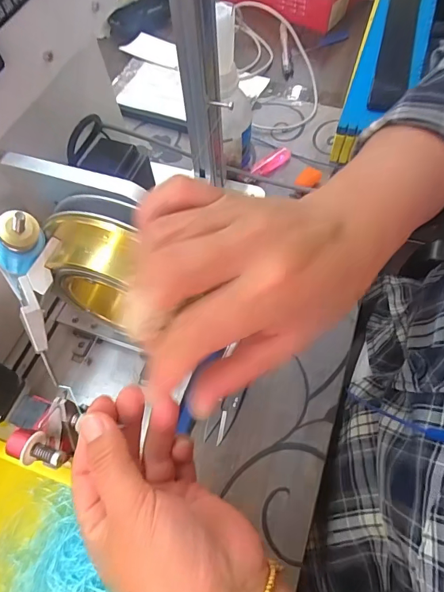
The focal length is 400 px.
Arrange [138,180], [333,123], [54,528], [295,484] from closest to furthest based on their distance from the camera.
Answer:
[54,528] < [295,484] < [138,180] < [333,123]

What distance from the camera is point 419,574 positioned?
0.664ft

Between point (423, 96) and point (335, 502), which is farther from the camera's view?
point (335, 502)

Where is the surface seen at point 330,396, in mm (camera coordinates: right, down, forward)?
(103, 97, 379)

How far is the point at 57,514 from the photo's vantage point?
31.6cm

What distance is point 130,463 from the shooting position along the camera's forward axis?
0.679 ft

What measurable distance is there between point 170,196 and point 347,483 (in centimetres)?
29.3

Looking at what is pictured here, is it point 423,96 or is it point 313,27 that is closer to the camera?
point 423,96

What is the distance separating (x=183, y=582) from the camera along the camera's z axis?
0.17 m

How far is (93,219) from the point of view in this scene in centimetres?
22.4

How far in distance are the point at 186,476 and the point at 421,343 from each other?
0.608 feet

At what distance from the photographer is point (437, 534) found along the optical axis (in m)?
0.20

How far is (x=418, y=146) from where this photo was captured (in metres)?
0.26

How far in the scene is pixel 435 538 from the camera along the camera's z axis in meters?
0.20

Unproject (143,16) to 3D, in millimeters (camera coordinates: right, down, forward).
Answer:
(-128, -452, 667)

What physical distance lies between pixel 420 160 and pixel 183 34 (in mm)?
207

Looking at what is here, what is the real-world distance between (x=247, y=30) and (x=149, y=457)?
2.116ft

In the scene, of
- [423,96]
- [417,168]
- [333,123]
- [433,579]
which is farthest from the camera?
[333,123]

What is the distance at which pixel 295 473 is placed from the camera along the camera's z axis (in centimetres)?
34.5

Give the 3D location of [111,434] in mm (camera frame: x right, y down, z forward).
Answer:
(-60, 75, 214)

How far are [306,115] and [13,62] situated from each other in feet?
1.28

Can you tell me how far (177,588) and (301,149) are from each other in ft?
1.62

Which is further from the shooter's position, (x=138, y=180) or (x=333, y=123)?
(x=333, y=123)
